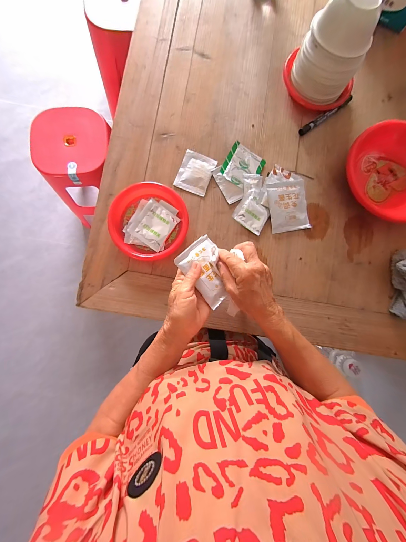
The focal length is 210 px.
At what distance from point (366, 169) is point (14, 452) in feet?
6.426

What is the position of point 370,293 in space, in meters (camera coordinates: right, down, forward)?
(0.327, 0.045, 0.418)

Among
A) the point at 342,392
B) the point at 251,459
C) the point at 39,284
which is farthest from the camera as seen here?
the point at 39,284

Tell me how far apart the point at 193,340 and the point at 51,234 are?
45.81 inches

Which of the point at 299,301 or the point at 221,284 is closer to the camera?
the point at 221,284

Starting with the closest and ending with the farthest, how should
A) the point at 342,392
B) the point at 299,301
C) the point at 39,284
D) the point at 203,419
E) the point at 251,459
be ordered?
1. the point at 251,459
2. the point at 203,419
3. the point at 342,392
4. the point at 299,301
5. the point at 39,284

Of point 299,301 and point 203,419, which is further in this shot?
point 299,301

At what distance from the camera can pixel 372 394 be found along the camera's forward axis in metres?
0.869

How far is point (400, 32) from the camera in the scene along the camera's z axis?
471mm

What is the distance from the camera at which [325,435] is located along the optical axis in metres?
0.228

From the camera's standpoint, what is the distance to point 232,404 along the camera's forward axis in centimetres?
25.3

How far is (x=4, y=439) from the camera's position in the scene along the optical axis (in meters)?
1.153

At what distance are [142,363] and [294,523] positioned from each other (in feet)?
0.751

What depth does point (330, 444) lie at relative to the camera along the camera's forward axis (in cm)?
21.8

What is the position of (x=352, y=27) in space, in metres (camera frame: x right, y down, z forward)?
(0.238, -0.387, 0.340)

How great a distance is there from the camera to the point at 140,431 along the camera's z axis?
0.834 feet

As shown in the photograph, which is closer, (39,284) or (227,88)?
(227,88)

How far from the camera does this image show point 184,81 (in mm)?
442

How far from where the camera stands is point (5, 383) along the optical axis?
114.6 centimetres

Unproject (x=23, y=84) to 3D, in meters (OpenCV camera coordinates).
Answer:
(-1.131, -1.177, 1.349)

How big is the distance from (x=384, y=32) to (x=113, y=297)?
2.674 feet

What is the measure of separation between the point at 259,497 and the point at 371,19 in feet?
2.076

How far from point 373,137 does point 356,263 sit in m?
0.237
